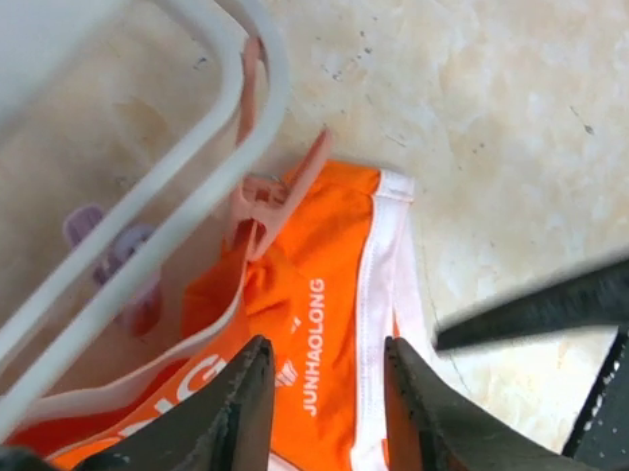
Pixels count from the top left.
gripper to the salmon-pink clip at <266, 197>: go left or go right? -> left
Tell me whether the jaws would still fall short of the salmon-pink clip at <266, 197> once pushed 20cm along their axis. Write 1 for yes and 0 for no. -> 0
